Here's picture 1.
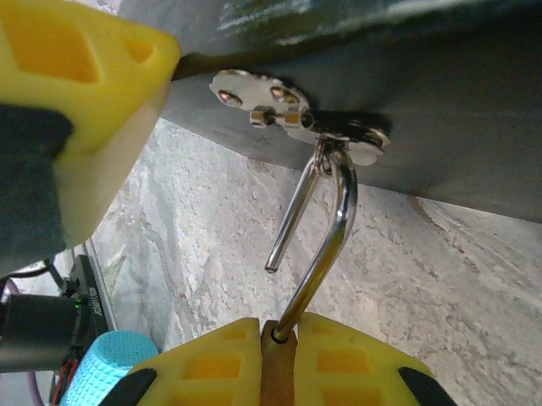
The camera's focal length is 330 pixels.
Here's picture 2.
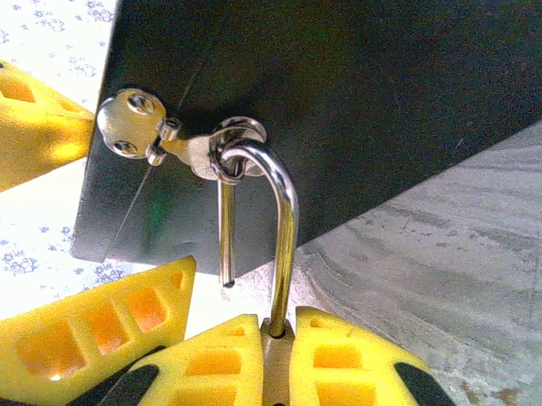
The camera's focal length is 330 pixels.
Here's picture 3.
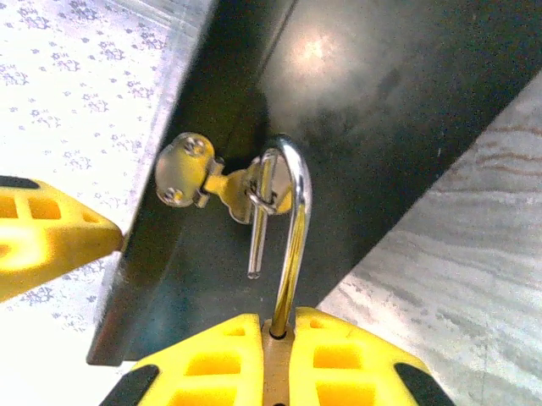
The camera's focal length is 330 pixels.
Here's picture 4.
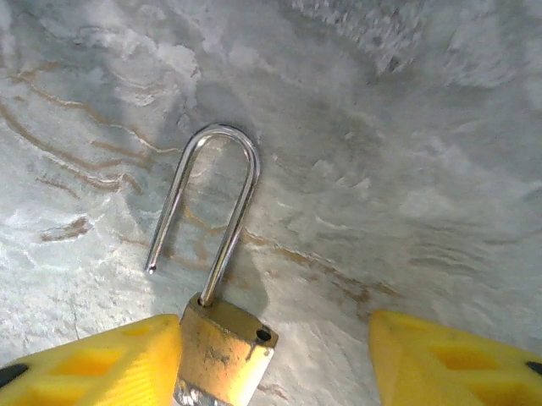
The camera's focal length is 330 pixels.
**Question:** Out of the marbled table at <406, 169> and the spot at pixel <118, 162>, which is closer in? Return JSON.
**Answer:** {"estimate": "marbled table at <406, 169>"}

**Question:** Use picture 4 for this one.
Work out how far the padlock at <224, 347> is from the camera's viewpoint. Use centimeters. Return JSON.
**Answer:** {"estimate_cm": 10}

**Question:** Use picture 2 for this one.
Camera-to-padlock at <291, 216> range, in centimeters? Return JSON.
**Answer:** {"estimate_cm": 7}

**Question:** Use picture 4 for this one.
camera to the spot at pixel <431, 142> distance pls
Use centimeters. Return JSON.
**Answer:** {"estimate_cm": 8}

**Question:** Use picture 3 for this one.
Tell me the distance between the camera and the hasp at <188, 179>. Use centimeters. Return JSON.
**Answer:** {"estimate_cm": 9}

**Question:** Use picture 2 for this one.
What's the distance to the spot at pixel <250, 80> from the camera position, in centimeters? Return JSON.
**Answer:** {"estimate_cm": 7}

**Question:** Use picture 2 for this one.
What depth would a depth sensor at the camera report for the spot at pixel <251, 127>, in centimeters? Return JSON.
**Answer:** {"estimate_cm": 7}

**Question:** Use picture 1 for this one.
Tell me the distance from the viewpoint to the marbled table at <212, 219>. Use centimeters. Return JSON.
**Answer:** {"estimate_cm": 20}

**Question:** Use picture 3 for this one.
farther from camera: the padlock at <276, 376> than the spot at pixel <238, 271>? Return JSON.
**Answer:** {"estimate": false}

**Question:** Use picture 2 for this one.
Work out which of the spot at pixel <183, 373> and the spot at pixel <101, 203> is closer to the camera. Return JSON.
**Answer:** {"estimate": "spot at pixel <183, 373>"}

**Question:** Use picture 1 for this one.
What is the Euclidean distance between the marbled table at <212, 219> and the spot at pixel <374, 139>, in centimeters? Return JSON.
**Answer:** {"estimate_cm": 15}

